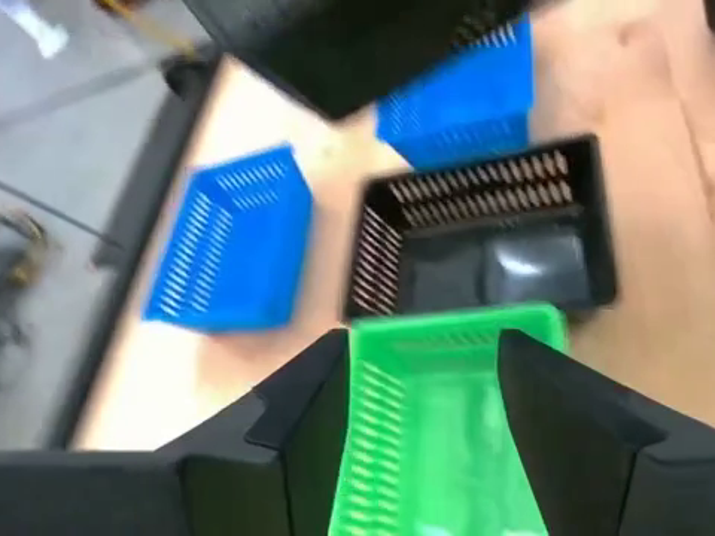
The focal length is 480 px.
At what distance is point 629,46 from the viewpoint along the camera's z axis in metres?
0.361

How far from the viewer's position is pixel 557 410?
7.5cm

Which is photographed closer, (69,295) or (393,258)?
(393,258)

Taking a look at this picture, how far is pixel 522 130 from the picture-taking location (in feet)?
1.047

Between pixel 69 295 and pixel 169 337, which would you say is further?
pixel 69 295

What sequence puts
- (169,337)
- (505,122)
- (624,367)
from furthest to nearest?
(169,337), (505,122), (624,367)

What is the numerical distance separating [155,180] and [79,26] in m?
4.517

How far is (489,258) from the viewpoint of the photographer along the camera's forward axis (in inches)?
12.57

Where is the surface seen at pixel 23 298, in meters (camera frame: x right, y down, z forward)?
(-1.557, 0.142, 2.299)

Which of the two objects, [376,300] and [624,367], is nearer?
[624,367]

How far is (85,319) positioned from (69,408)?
178.5 centimetres

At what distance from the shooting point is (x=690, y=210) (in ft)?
0.912

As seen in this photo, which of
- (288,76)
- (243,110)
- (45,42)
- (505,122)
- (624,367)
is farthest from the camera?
(45,42)

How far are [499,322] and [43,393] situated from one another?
210.7 cm

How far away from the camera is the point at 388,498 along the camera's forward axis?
26.4 cm

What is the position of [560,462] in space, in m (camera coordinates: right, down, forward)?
(0.032, 0.031, 0.075)

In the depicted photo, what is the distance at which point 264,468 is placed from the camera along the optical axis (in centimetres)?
5.5

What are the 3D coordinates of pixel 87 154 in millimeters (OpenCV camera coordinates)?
(-1513, -639, 2762)

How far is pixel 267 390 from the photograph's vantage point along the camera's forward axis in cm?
7.6

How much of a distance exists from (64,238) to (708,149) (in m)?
2.685

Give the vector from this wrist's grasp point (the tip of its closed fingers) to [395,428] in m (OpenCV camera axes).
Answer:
(0.007, 0.074, 0.172)

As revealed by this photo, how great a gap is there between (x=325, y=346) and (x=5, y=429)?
2286 millimetres

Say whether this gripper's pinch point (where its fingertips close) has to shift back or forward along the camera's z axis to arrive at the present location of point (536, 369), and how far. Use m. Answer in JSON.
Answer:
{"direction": "back", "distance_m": 0.026}

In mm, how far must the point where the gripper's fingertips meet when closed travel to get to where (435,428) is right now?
189

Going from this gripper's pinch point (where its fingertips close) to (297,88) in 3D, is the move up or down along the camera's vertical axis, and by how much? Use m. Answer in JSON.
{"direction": "up", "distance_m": 0.063}

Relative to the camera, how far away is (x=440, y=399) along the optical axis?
0.286 metres

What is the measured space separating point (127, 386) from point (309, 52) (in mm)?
394
